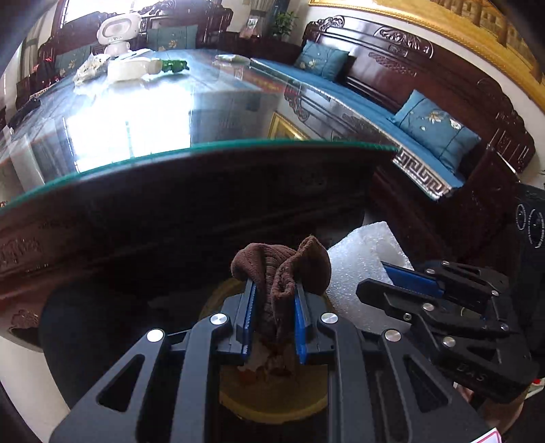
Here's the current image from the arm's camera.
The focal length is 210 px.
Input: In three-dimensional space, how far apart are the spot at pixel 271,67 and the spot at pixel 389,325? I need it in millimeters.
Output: Around 1545 millimeters, point to point.
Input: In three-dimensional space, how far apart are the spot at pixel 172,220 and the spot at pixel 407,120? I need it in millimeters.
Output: Around 1213 millimeters, point to point.
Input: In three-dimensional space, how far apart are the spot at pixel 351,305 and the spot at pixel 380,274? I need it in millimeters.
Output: Around 30 millimeters, point to point.
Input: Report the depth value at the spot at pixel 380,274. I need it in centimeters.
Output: Roughly 13 centimeters.
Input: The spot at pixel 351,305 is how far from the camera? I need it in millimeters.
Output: 135 millimeters, roughly.
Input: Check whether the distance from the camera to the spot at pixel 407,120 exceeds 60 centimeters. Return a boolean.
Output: true
